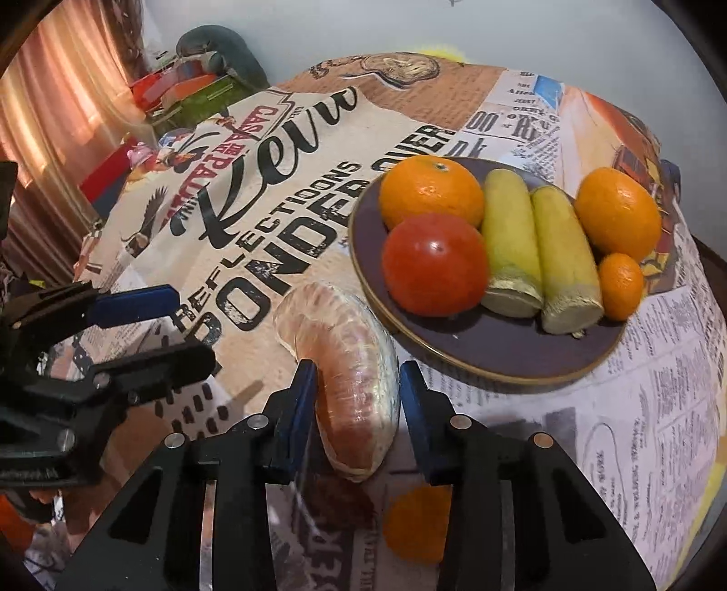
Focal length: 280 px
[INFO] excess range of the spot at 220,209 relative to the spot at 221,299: 5.7 cm
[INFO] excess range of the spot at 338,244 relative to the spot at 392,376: 6.3 cm
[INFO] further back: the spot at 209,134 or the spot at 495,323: the spot at 209,134
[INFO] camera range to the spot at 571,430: 9.8 cm
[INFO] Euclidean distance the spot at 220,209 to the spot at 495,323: 24.2 cm
